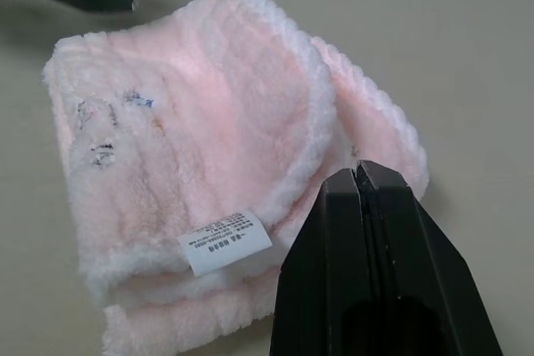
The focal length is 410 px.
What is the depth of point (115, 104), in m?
0.167
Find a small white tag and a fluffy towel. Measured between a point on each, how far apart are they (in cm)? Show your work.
Small white tag: at (214, 247), depth ≈ 11.2 cm
Fluffy towel: at (207, 114), depth ≈ 17.2 cm
Gap across the image ≈ 4.7 cm
Depth gap = 17.2 - 11.2 = 6.0 cm
Straight-line distance = √(gap across the image² + depth gap²) = √(4.7² + 6.0²) = 7.6 cm
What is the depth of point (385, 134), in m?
0.161
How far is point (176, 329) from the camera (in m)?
0.116
